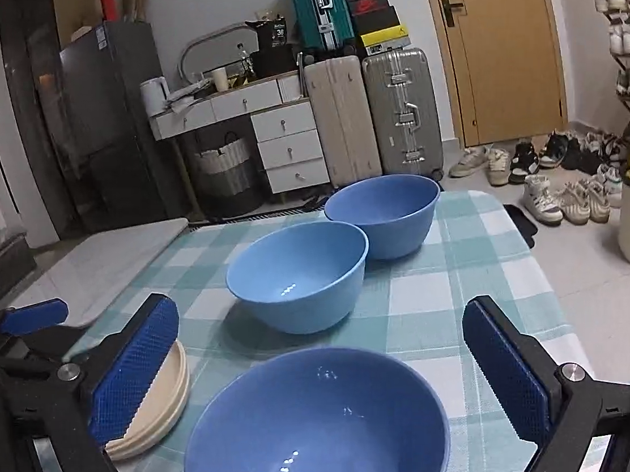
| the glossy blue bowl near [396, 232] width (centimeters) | 14.8 |
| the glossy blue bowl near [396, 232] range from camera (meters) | 0.422 |
